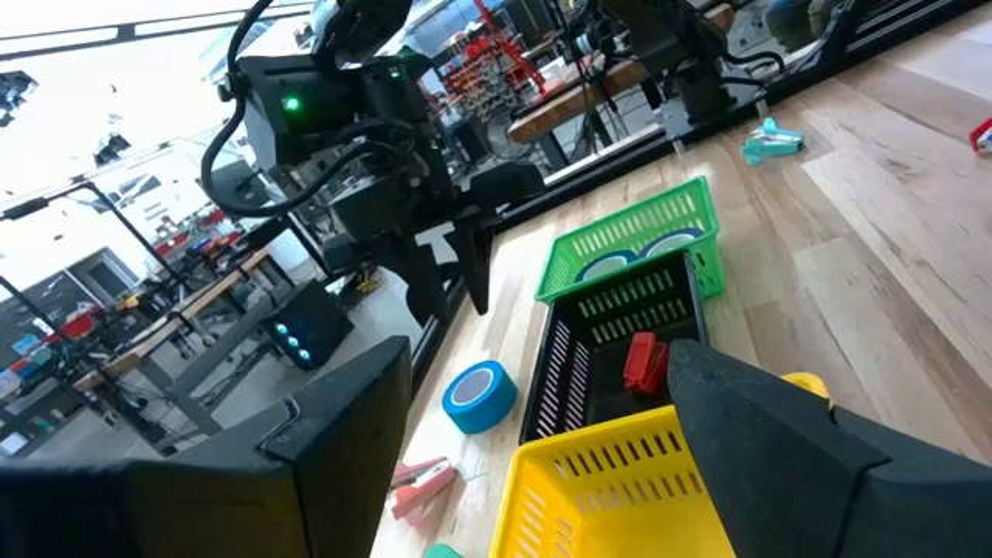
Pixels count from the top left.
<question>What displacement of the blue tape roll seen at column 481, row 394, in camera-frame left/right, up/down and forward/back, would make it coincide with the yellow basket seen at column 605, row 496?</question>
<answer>Right 2.9 inches; down 1.0 inches; back 5.4 inches</answer>
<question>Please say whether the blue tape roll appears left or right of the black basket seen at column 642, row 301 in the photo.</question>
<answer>Left</answer>
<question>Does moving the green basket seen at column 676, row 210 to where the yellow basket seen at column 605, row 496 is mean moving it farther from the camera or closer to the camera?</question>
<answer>Closer</answer>
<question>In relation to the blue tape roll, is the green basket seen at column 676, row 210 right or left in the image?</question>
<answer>Right</answer>
